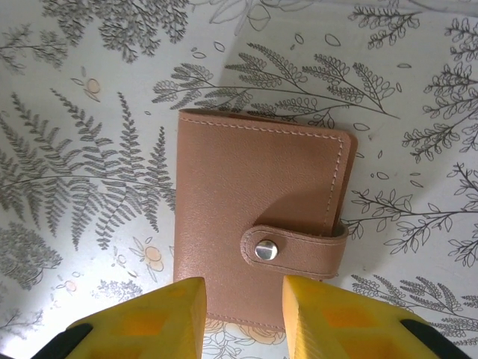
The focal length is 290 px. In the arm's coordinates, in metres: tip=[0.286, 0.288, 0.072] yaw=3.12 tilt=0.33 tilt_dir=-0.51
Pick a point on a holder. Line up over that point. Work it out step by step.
Holder: at (255, 225)
Spot straight below the gripper: (267, 239)
Gap right in the picture ~ -0.007 m
Gap up in the picture ~ 0.004 m
Picture right, in the arm's axes = (cos(yaw), sin(yaw)) = (cos(3.12), sin(3.12)) = (-1.000, 0.022)
Picture up, in the arm's axes = (-sin(yaw), cos(yaw)) = (-0.022, -1.000)
Move = gap right * picture right + gap up * picture up = -0.007 * (-1.000, 0.022) + 0.004 * (-0.022, -1.000) = (0.007, -0.004) m
Target = tip + move = (0.286, 0.288) + (0.007, -0.004) = (0.293, 0.284) m
Distance to move = sqrt(0.007**2 + (-0.004)**2) = 0.008 m
Lined up before the move (within 0.02 m)? 0.008 < 0.02, so yes
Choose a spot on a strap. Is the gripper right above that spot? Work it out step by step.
Strap: at (295, 247)
Spot straight below the gripper: (267, 239)
Gap right in the picture ~ 0.011 m
Gap up in the picture ~ -0.004 m
Picture right, in the arm's axes = (cos(yaw), sin(yaw)) = (cos(3.12), sin(3.12)) = (-1.000, 0.022)
Picture up, in the arm's axes = (-sin(yaw), cos(yaw)) = (-0.022, -1.000)
Move = gap right * picture right + gap up * picture up = 0.011 * (-1.000, 0.022) + (-0.004) * (-0.022, -1.000) = (-0.011, 0.004) m
Target = tip + move = (0.286, 0.288) + (-0.011, 0.004) = (0.275, 0.292) m
Distance to move = sqrt((-0.011)**2 + 0.004**2) = 0.012 m
Lined up (within 0.02 m)? 0.012 < 0.02, so yes
